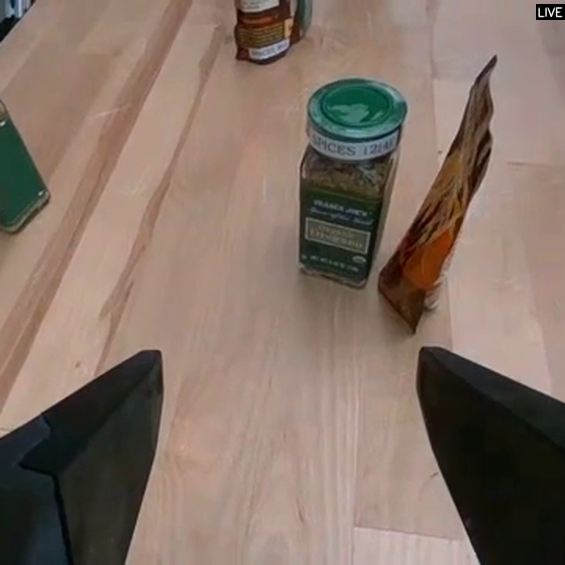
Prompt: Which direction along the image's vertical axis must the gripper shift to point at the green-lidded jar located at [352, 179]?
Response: Up, toward the green-lidded jar located at [352, 179].

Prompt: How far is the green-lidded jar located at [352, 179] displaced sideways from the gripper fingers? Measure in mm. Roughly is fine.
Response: I'd say 41 millimetres to the right.

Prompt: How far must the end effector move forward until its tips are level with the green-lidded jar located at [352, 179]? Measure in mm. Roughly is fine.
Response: Estimated 140 millimetres.

